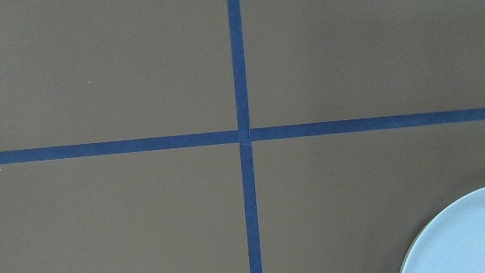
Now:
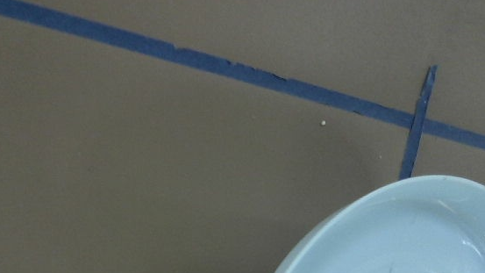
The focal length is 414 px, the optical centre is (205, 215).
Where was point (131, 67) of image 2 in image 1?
out of view
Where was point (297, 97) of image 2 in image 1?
out of view
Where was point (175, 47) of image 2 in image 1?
out of view
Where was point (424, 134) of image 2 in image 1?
out of view
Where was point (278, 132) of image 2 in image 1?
out of view
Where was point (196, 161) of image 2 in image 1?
out of view
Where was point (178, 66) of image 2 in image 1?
out of view
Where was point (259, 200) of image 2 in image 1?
out of view
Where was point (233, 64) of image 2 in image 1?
out of view
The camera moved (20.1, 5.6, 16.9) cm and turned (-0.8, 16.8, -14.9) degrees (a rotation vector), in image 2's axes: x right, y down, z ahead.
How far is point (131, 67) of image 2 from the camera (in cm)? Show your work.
Same point in image 1: out of view, so can't triangulate
Estimated depth: about 22.1 cm
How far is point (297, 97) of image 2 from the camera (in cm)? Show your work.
Same point in image 1: out of view, so can't triangulate
Estimated depth: about 24.6 cm
